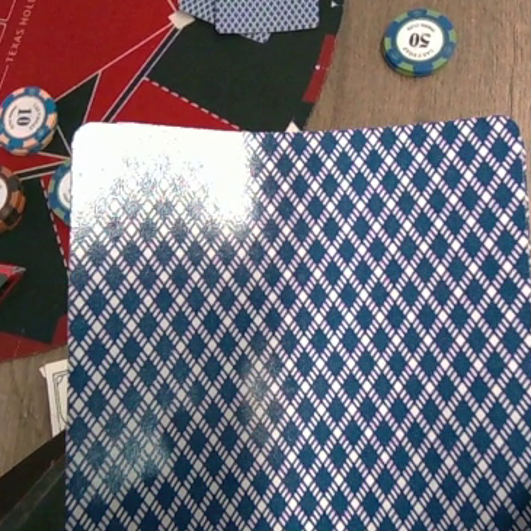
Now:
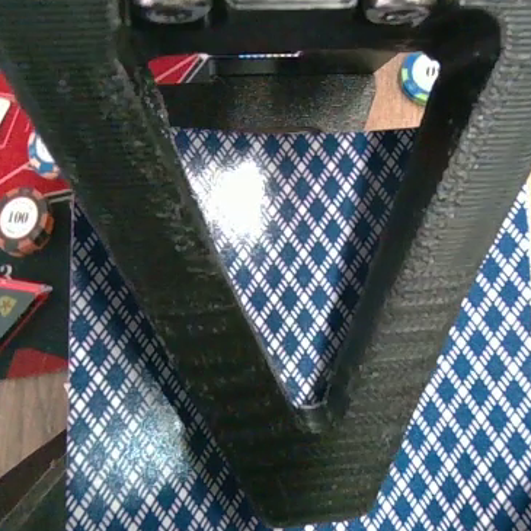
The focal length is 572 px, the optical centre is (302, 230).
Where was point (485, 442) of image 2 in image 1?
moved
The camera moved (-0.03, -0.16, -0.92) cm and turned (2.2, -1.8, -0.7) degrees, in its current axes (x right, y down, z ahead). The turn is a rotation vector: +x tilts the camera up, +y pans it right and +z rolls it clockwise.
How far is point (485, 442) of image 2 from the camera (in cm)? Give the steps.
Match in image 1: it moved, so can't triangulate
Depth by eye ≈ 7.4 cm
